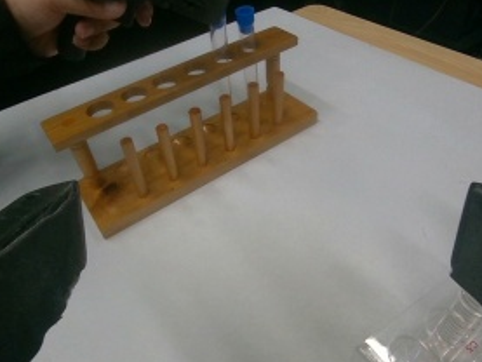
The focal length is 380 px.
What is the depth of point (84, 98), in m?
0.47
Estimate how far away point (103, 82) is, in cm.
49.7
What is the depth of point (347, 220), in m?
0.30
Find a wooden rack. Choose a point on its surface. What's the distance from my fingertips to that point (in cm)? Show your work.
Where the fingertips would meet: pixel (259, 195), depth ≈ 11.2 cm
Wooden rack: pixel (131, 187), depth ≈ 33.2 cm
Forward = object depth − fingertip depth = 33.2 − 11.2 = 22.0 cm
Right of the fingertips ≈ -9.5 cm
Down from the fingertips ≈ 0.5 cm
Straight-line distance = √(forward² + right² + down²) = √(22.0² + (-9.5)² + 0.5²) = 24.0 cm
